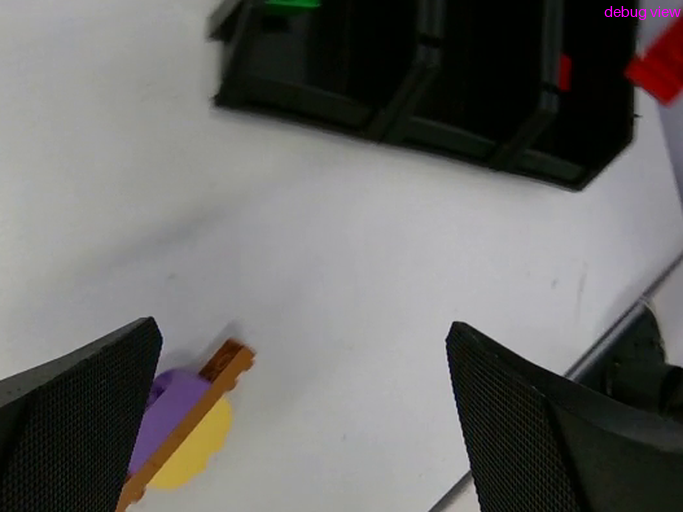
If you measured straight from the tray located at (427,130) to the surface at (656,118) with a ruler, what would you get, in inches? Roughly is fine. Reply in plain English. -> 16 in
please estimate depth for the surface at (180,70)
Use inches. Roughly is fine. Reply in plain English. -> The surface at (180,70) sits about 13 in away.
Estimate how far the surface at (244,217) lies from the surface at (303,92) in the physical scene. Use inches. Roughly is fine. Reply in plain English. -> ~4 in
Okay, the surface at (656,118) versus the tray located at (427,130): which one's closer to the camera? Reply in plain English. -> It's the tray located at (427,130).
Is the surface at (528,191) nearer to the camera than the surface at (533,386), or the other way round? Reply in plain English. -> The surface at (533,386) is in front.
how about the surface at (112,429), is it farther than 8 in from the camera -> no
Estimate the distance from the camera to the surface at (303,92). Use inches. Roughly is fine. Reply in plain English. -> It's about 13 in away.
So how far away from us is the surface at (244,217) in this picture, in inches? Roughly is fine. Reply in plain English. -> Looks like 13 in.
